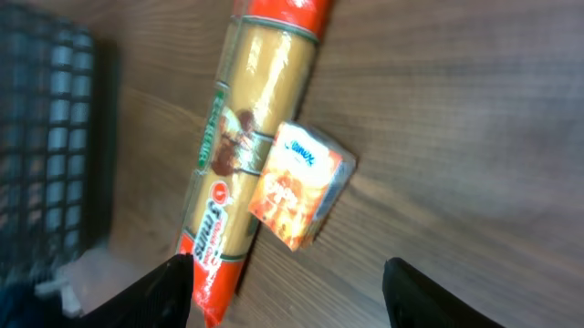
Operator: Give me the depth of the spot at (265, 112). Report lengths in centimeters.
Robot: 21.8 cm.
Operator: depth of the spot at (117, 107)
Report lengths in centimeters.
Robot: 44.8 cm.
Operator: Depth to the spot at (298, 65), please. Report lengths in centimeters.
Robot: 21.4 cm.
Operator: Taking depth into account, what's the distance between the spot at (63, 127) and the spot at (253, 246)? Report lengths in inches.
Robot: 12.7 in.
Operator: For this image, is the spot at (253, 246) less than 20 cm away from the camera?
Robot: No.
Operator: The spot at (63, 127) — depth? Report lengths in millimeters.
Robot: 392 mm.
